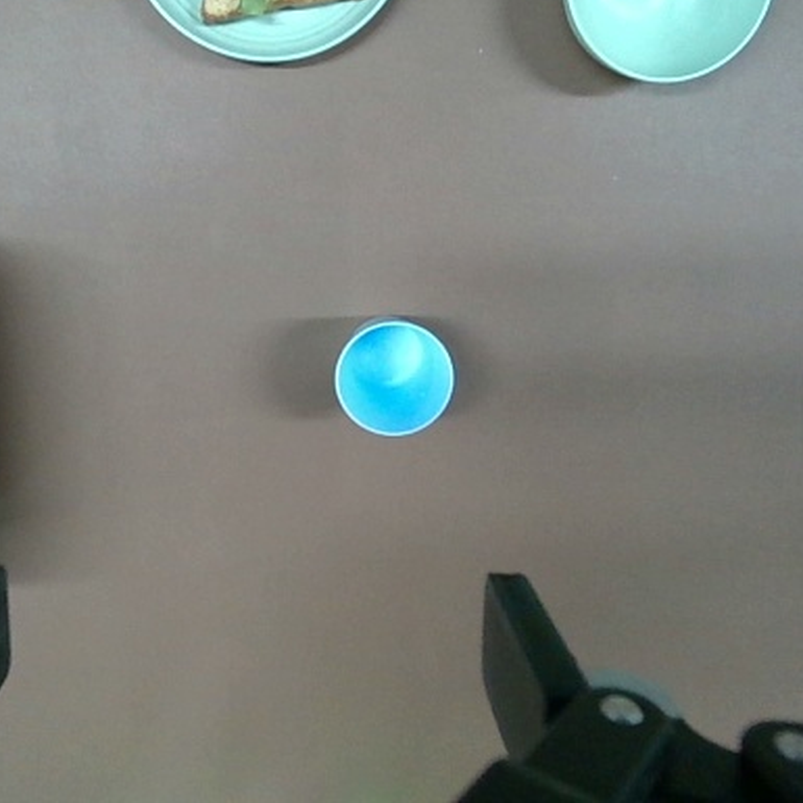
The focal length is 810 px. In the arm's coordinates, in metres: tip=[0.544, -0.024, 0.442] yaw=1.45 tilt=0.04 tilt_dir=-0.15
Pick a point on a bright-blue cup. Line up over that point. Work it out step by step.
Bright-blue cup: pixel (397, 370)
Spot straight below the gripper: (286, 318)
Offset right in the image ≈ 0.082 m
Offset up in the image ≈ -0.039 m
Image right, in the arm's axes = (cos(yaw), sin(yaw)) = (cos(1.45), sin(1.45)) = (0.121, 0.993)
Image up, in the arm's axes = (-sin(yaw), cos(yaw)) = (-0.993, 0.121)
Move = offset right × image right + offset up × image up = 0.082 × (0.121, 0.993) + (-0.039) × (-0.993, 0.121) = (0.049, 0.077) m
Goal = tip + move = (0.544, -0.024) + (0.049, 0.077) = (0.593, 0.053) m
Length of the move = √(0.049² + 0.077²) = 0.091 m
Lined up before moving (within 0.02 m)? 0.091 ≥ 0.02, so no
